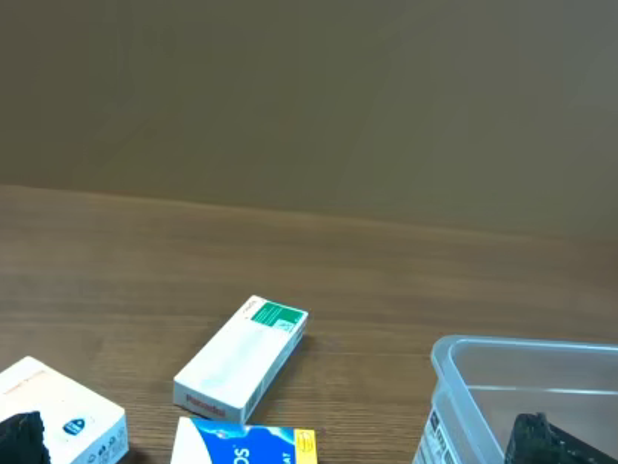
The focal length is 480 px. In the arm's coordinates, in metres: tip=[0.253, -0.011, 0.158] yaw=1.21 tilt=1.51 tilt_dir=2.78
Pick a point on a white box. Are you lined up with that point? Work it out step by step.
White box: at (221, 384)
Where the gripper would land if it went straight down: below the image
Gap right in the image ≈ -0.017 m
Gap up in the image ≈ 0.162 m
Image right, in the arm's axes = (cos(yaw), sin(yaw)) = (cos(1.21), sin(1.21)) = (0.353, 0.936)
Image up, in the arm's axes = (-sin(yaw), cos(yaw)) = (-0.936, 0.353)
Move = gap right × image right + gap up × image up = -0.017 × (0.353, 0.936) + 0.162 × (-0.936, 0.353) = (-0.158, 0.041) m
Target = tip + move = (0.253, -0.011) + (-0.158, 0.041) = (0.095, 0.030) m
Length of the move = √((-0.158)² + 0.041²) = 0.163 m
Lined up (within 0.02 m)? 0.163 ≥ 0.02, so no
